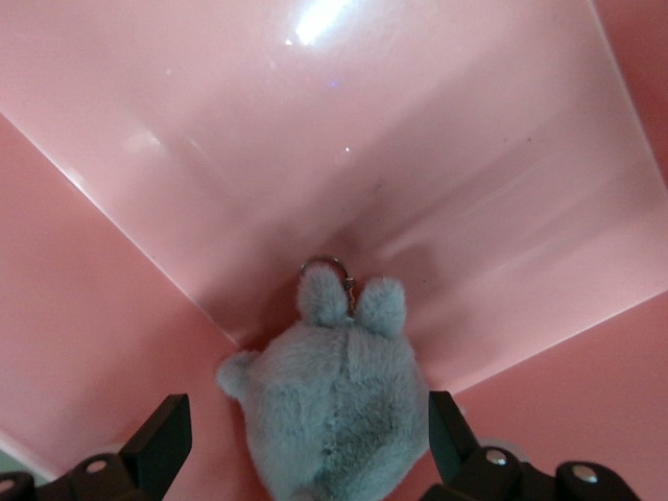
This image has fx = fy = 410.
The camera is separated from point x=65, y=116 by 173 millimeters.
Judging by eye, point x=134, y=429 is 165 millimeters from the camera.
The distance of point x=332, y=88 from point x=289, y=197 is about 52 millimeters.
The real-world distance between point x=174, y=305 and point x=65, y=116 is approximately 100 millimeters.
From where the picture was taken, point x=583, y=420 is about 188 millimeters away.
Between point x=174, y=305 and point x=332, y=88, the one that lies farther from the camera is point x=174, y=305.
Relative to the camera, point x=622, y=367 sits at a depth of 195 millimeters.
